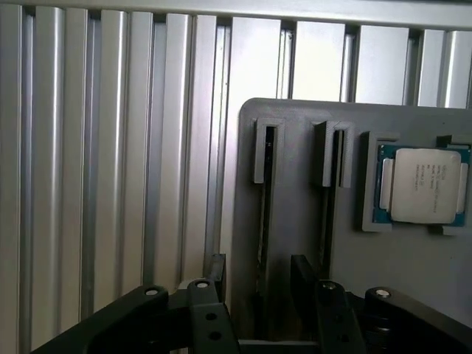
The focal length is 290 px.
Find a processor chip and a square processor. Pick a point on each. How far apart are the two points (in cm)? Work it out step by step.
Processor chip: at (426, 173), depth ≈ 16.1 cm
Square processor: at (420, 188), depth ≈ 16.1 cm
Difference across the image ≈ 0.9 cm
Depth difference = 16.1 − 16.1 = 0.0 cm
Distance = √(difference across the image² + depth difference²) = √(0.9² + 0.0²) = 0.9 cm
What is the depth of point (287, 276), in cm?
17.8
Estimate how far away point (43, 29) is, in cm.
17.7
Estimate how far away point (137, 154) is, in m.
0.182
